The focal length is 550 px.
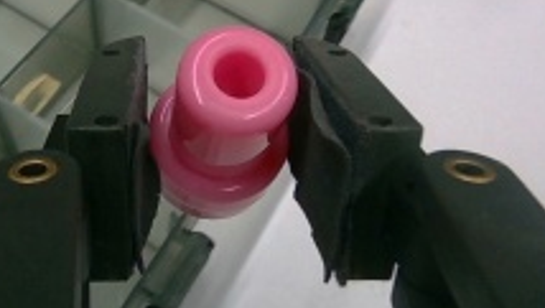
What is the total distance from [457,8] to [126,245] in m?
0.21

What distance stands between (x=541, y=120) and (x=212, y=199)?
174 mm

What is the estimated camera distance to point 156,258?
132mm

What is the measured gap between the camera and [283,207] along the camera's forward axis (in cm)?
19.1

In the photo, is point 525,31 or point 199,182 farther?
point 525,31

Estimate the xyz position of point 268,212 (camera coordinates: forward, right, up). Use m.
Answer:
(0.189, -0.002, -0.019)

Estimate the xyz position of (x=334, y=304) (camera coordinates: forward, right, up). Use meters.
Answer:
(0.181, 0.018, -0.046)

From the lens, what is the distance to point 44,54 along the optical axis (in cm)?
15.6

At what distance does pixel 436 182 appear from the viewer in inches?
2.87

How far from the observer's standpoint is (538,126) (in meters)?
0.23

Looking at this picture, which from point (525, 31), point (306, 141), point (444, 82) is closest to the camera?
point (306, 141)

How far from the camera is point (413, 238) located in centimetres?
7.7

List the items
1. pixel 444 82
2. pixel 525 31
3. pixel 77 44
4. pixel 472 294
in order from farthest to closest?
1. pixel 525 31
2. pixel 444 82
3. pixel 77 44
4. pixel 472 294

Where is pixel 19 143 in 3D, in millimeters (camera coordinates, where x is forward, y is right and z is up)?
(155, -76, 3)

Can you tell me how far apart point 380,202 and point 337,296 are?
109mm

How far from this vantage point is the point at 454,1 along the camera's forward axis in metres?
0.25

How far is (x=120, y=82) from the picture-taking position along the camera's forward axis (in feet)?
0.27

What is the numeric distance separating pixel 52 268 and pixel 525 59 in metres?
0.23

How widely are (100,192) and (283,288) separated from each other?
0.371 ft

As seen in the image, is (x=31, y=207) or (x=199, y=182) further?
(x=199, y=182)

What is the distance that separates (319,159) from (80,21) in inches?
4.33

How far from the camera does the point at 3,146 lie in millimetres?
160

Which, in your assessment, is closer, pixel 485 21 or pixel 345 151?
pixel 345 151
